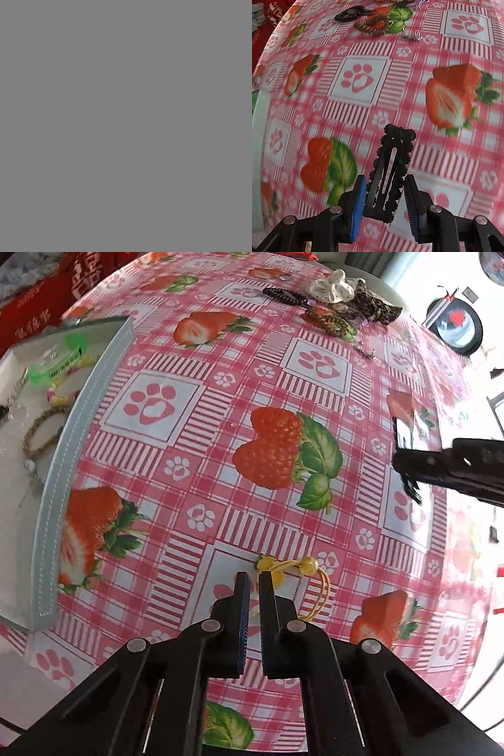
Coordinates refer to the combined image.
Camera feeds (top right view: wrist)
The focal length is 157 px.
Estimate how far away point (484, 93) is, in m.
0.14
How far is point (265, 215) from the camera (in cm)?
22.0
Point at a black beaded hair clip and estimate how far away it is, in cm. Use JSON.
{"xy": [390, 170], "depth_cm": 12.3}
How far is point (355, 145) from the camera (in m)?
0.17
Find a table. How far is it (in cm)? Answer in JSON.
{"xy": [464, 43], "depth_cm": 14.9}
